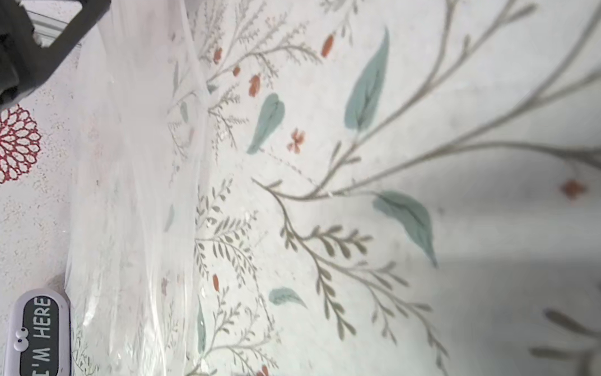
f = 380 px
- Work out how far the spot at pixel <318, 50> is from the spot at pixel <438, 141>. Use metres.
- 0.069 m.
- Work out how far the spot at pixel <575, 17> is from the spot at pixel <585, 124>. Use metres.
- 0.023 m.
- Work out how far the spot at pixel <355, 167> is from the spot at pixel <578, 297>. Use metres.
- 0.069 m.
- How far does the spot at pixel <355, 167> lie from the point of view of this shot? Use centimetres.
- 14.7 cm.
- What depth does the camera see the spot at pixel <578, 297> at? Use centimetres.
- 9.8 cm.
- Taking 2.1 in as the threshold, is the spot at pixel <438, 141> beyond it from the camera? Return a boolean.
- True
